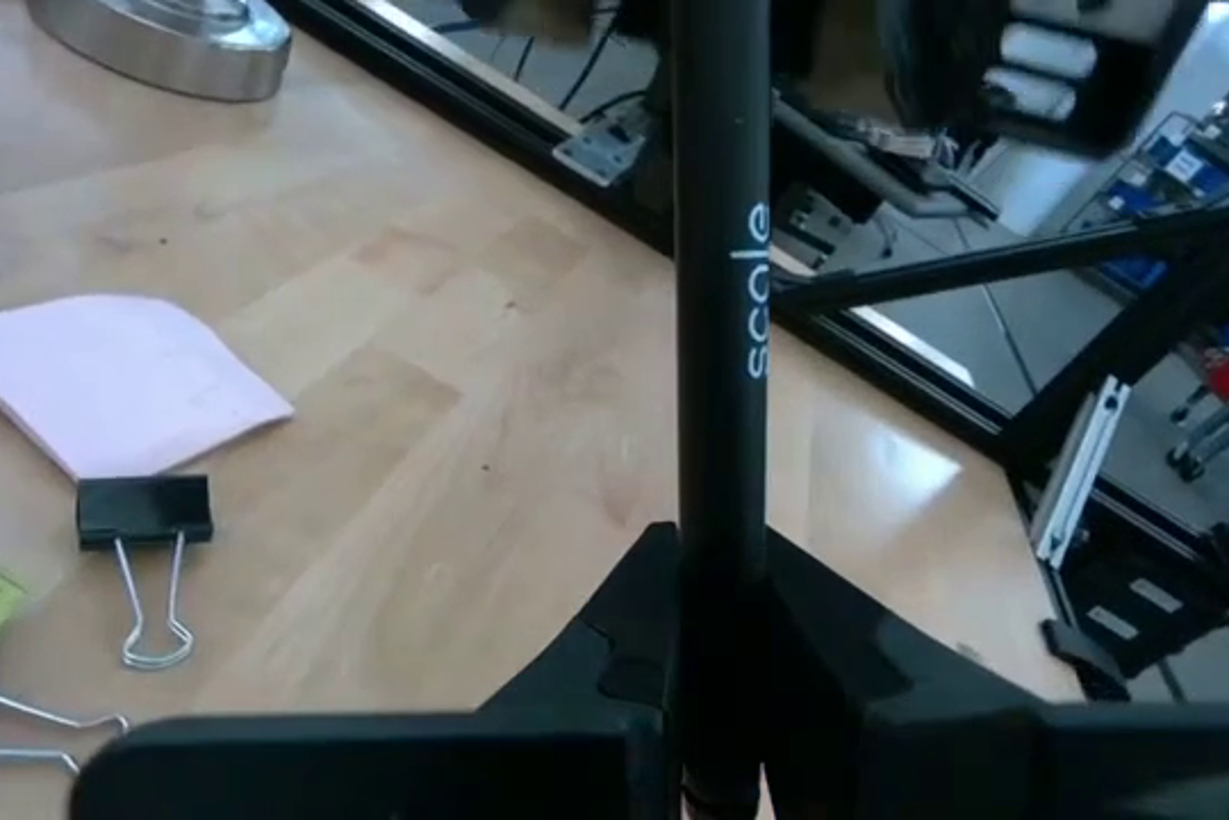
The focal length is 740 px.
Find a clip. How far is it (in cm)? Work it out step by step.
Location: (133, 511)
Edges: (143, 479), (149, 670)
Span in the image = √((149 − 143)² + (670 − 479)²) = 191 px
Physical span ≈ 5.5 cm
Depth = focal length × physical span ÷ span in the image = 740 × 5.5 ÷ 191 = 21.3 cm
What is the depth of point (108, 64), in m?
0.386
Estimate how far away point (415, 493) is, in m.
0.280
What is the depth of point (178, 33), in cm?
38.9
